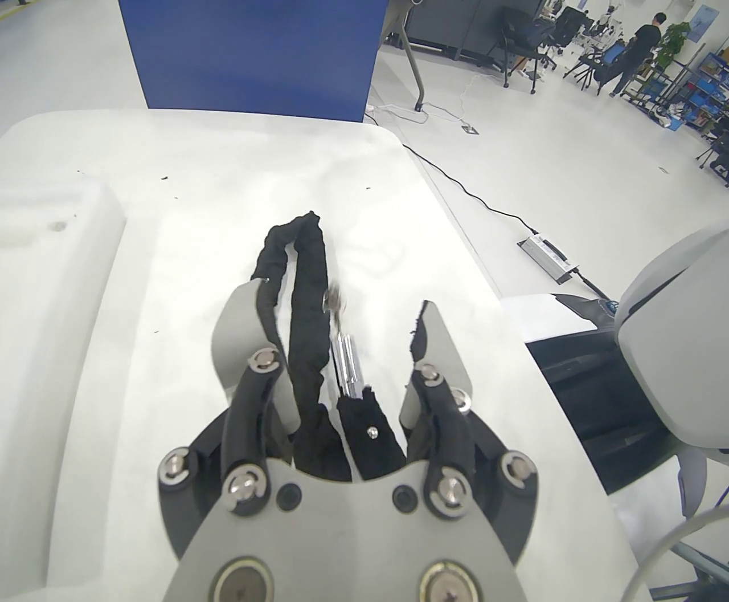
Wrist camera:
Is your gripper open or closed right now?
My gripper is open, with a wide gap between its fingers.
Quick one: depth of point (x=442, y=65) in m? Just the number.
3.10
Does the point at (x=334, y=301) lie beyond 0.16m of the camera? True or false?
True.
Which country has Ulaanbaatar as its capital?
Ulaanbaatar is the capital of Mongolia.
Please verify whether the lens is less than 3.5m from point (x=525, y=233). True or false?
True.
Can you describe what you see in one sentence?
My gripper is over a white table holding a chain-style lock in a black fabric sleeve with a shiny metal cylinder, with a blue panel at the far edge and an office-like room with chairs and a person beyond.
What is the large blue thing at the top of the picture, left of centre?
It is a flat blue panel, standing at the far edge of the table.
